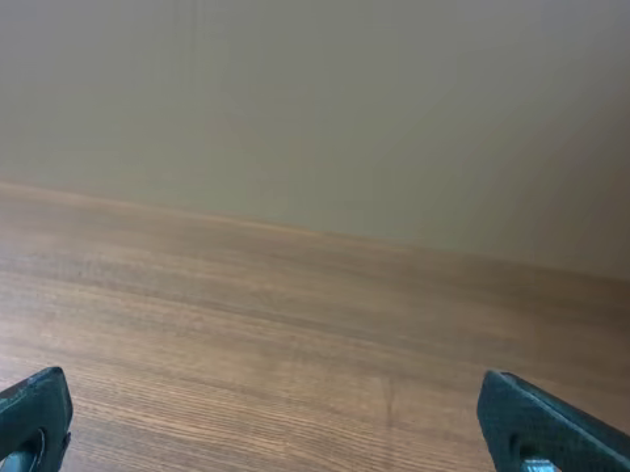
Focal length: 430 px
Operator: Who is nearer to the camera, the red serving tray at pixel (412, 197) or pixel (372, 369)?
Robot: Red serving tray not found
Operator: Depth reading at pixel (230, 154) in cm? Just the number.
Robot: 59.6
